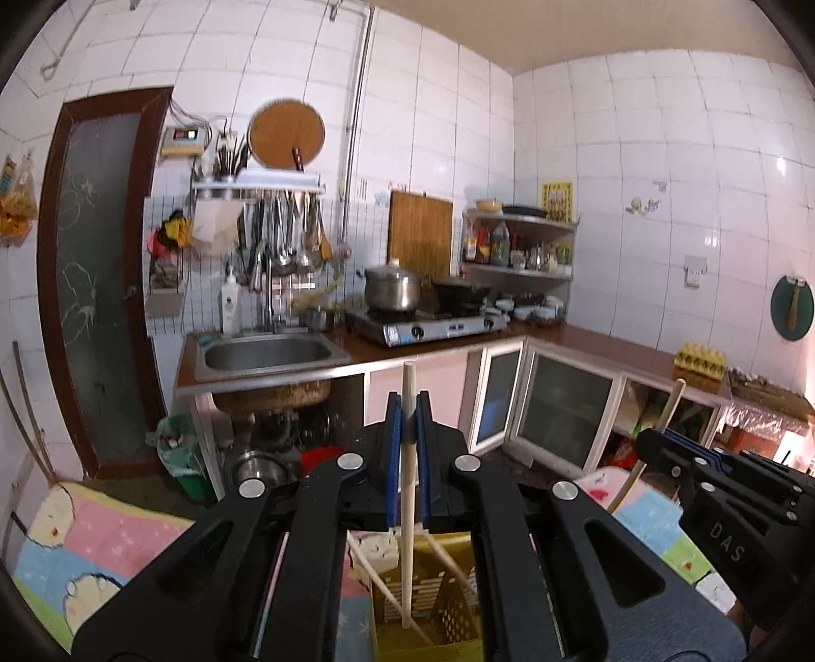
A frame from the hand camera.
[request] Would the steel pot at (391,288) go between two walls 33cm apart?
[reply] yes
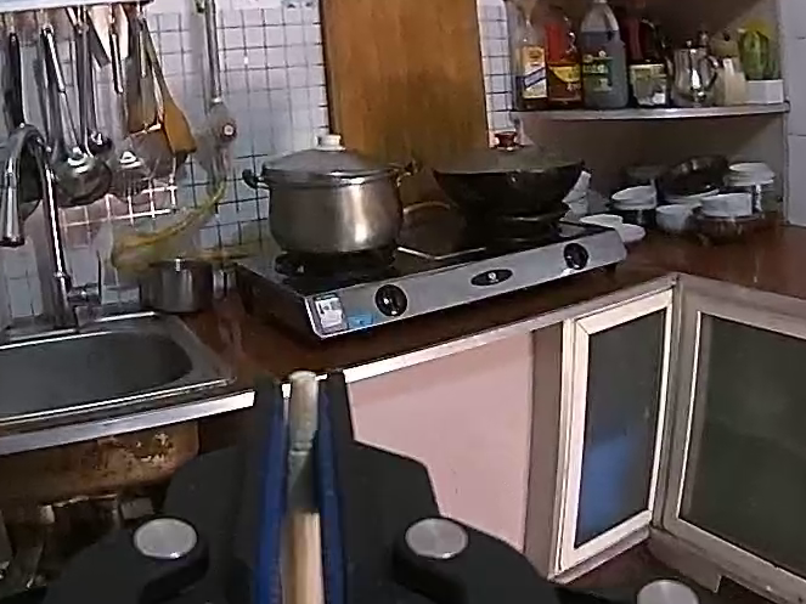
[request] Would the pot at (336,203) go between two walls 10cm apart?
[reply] no
